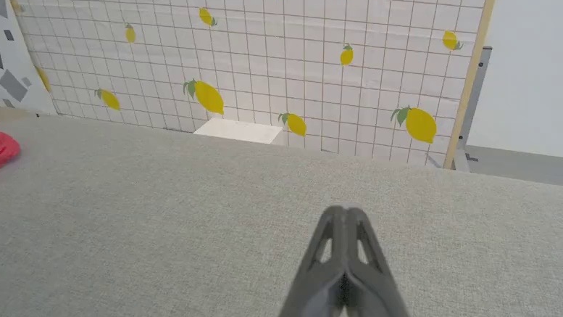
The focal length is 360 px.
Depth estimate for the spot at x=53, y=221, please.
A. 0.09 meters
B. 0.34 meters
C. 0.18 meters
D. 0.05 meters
B
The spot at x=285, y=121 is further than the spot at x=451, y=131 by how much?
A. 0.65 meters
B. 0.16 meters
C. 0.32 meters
B
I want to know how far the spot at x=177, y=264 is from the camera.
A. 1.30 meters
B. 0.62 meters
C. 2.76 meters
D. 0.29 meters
D
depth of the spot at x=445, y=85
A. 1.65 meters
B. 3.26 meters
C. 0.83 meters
C
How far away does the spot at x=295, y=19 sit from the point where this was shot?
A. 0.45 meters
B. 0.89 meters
B
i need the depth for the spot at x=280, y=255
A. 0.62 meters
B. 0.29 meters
B
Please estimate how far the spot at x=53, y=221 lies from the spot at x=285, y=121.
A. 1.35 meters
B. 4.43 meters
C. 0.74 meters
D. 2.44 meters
C
